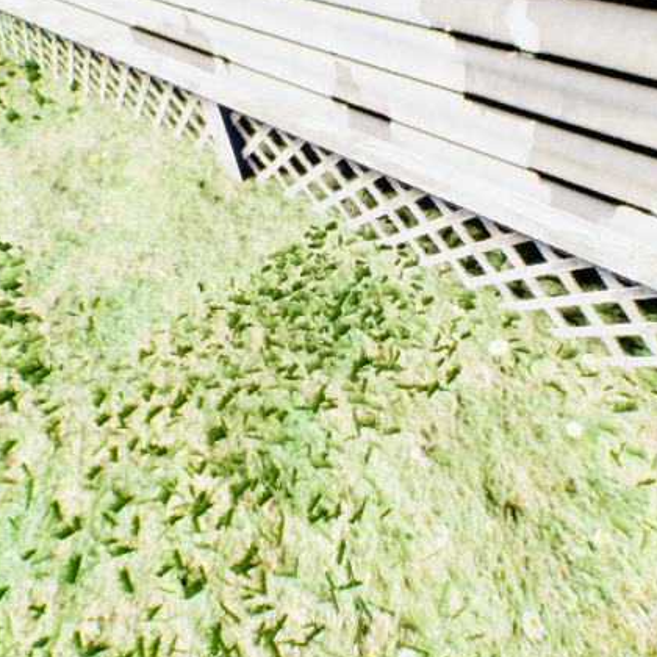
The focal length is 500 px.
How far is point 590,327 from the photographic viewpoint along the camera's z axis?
2.54 m

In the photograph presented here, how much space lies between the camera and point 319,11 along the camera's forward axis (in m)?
2.11

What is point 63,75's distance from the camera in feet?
17.5

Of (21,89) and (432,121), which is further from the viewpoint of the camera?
(21,89)

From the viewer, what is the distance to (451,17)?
67.9 inches

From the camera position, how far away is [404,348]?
2.82 m

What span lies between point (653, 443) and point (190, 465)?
2215mm

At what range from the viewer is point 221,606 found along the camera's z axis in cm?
217

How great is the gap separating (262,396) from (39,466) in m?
1.18

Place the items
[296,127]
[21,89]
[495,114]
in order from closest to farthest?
[495,114], [296,127], [21,89]

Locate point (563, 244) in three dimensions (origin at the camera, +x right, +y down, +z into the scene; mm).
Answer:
(984, -355, 2016)

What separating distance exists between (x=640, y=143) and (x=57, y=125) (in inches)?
197

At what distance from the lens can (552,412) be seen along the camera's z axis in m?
2.55

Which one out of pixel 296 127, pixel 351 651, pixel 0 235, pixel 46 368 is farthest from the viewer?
pixel 0 235

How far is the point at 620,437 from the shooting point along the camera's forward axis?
8.01 feet

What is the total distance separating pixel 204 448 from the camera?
105 inches

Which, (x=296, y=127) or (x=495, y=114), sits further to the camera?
(x=296, y=127)

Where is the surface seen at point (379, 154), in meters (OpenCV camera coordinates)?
(0.26, -0.88, 2.40)

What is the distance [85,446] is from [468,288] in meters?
2.27

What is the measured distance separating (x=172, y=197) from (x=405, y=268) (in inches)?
76.0

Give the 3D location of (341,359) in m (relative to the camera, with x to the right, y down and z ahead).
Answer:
(0.08, 0.15, 2.83)

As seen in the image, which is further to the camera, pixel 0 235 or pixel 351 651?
pixel 0 235

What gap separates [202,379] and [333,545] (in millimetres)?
1123
